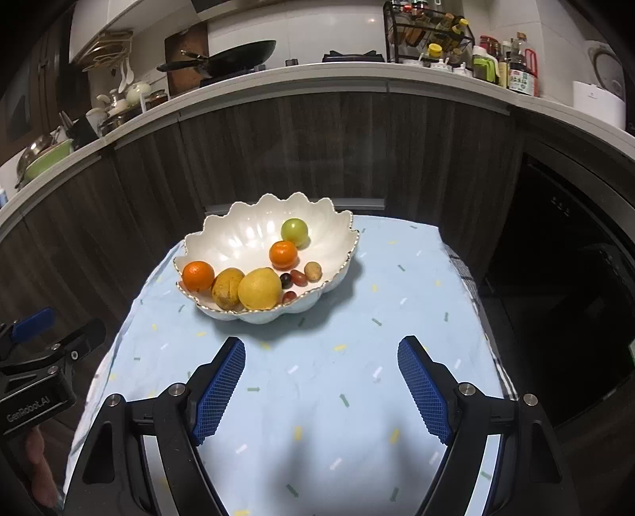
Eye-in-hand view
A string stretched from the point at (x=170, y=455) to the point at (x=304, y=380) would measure 22.5 centimeters.
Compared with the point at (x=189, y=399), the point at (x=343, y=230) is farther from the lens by 31.5 centimeters.
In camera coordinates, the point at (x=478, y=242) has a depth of 70.7 centimeters.
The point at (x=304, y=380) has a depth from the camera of 25.6 centimeters.
